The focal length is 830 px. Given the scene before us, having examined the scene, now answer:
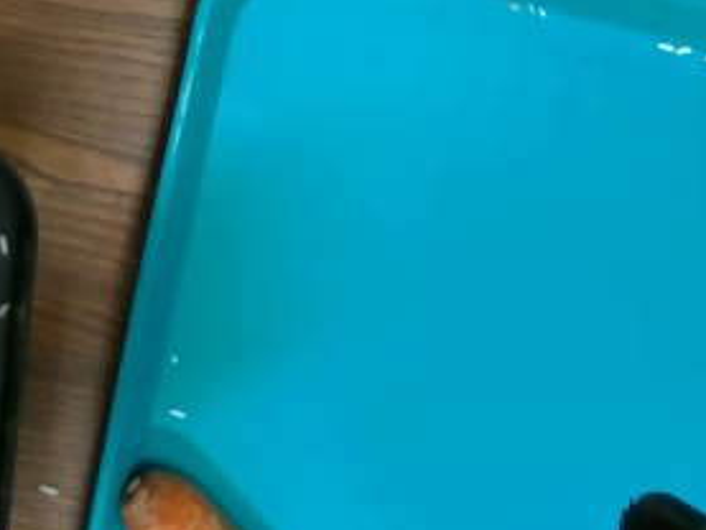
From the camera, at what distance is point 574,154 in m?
0.303

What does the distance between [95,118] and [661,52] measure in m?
0.200

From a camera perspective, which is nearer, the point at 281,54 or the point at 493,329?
the point at 281,54

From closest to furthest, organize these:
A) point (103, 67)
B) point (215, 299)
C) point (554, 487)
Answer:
point (103, 67), point (215, 299), point (554, 487)

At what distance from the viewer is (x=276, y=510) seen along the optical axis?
0.974 ft

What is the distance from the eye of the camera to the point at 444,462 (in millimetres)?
311

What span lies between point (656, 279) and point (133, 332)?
0.192 m

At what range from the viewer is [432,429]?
1.008 ft

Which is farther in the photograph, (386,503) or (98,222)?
(386,503)

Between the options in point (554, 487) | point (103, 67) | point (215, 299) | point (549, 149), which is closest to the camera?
point (103, 67)

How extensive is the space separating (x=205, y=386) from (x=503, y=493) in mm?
121

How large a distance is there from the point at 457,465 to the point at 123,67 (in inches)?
7.26

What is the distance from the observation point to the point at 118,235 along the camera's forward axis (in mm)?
267

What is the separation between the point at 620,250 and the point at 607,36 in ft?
0.253

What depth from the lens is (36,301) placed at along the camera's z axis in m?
0.264

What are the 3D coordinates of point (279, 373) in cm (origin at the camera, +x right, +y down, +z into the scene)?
(-2.6, 3.7, 28.8)

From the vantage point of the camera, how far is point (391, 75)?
0.918 feet

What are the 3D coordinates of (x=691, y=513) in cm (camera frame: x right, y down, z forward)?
(3.5, 2.6, 9.1)

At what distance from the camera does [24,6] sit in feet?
0.806

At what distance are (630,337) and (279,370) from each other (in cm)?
13.4

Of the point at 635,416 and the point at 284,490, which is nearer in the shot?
the point at 284,490

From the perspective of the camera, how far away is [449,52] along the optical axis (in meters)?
0.284

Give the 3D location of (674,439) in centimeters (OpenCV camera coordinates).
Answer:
(12.3, 6.7, 33.6)
